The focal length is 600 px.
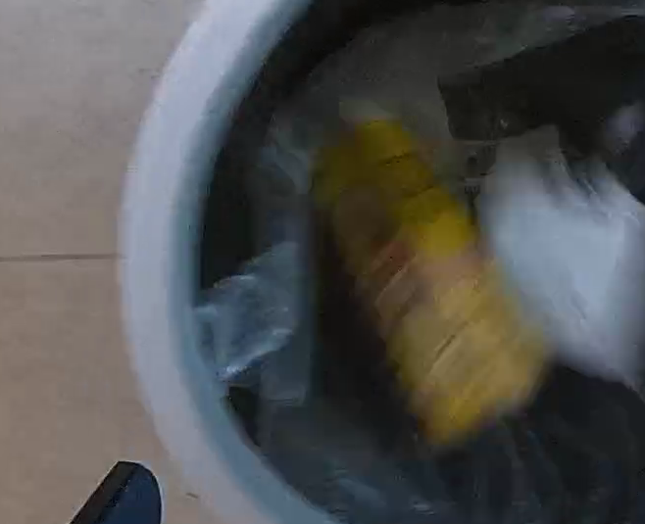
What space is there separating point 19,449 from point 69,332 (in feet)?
0.422

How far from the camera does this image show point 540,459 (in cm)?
22.0

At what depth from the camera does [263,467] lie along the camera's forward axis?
0.164 m

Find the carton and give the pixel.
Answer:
(436, 297)

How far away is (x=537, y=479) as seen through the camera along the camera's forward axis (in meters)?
0.215

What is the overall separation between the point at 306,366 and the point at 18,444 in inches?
14.76

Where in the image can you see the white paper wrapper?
[573,258]

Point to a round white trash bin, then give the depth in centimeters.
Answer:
[191,140], 13.1 centimeters

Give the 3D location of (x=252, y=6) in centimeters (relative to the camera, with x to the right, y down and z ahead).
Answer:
(-1.6, -5.6, 12.3)

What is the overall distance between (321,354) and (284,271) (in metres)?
0.035

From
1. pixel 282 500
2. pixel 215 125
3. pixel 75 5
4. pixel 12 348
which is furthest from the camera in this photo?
pixel 12 348

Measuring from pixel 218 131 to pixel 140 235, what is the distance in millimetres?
30

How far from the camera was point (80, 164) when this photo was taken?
37.6cm

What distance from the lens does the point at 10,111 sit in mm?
362

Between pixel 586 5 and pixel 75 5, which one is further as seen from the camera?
pixel 75 5

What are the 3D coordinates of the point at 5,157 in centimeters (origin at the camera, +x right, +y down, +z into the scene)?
(-22.3, -7.5, 37.1)

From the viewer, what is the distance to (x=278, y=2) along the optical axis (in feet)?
0.405

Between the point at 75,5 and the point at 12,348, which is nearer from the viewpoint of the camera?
the point at 75,5

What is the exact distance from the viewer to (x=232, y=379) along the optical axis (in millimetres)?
164

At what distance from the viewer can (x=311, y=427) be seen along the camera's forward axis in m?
0.186
